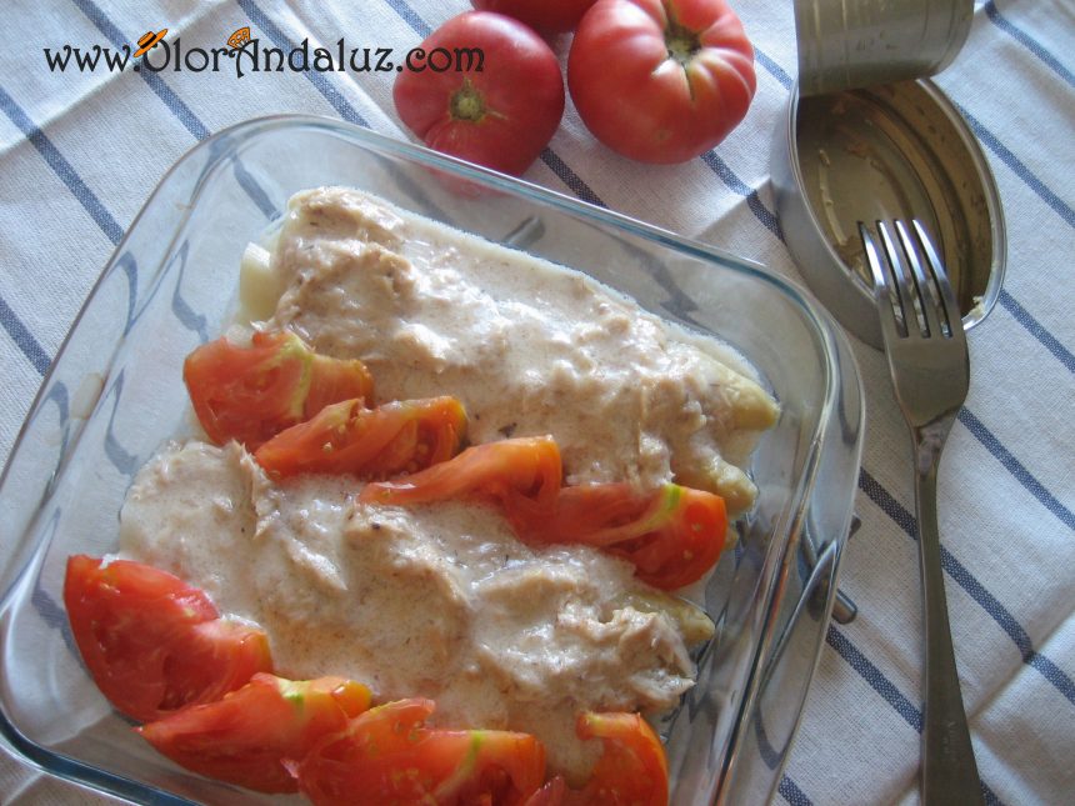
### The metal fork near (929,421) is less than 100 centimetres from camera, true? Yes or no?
Yes.

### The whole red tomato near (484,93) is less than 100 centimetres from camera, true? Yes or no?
Yes.

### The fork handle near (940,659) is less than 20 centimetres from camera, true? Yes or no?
No.

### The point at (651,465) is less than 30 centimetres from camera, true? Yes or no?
No.

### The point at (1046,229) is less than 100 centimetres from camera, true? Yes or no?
Yes.

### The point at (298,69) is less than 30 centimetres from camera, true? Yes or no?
No.

